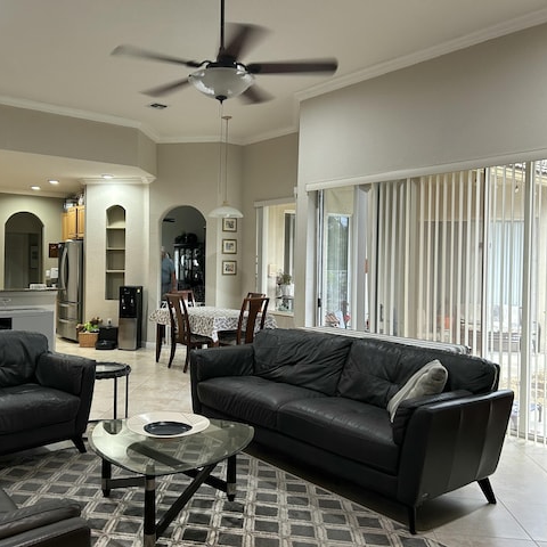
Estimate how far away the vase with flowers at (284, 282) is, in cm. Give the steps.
Edges: (285, 271), (285, 296)
Actual size ≈ 36.9 cm
Apparent size = 296 - 271 = 25 px
Focal length ≈ 520 px
Depth = focal length × actual size / apparent size = 520 × 36.9 / 25 = 767.5 cm
